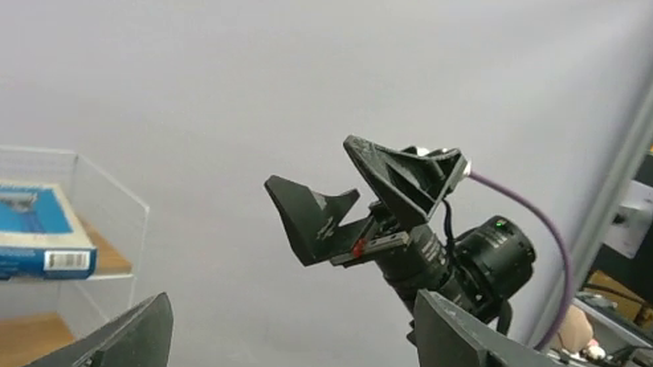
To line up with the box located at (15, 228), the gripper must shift left.
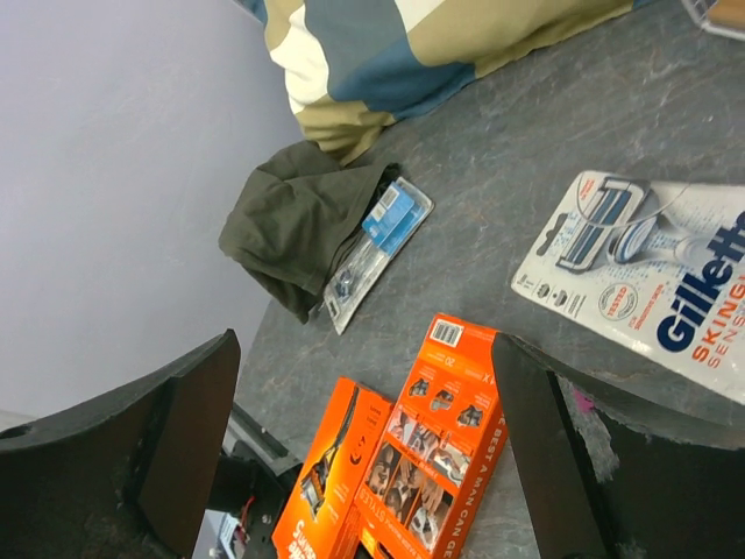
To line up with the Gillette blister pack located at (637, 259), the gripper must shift right.
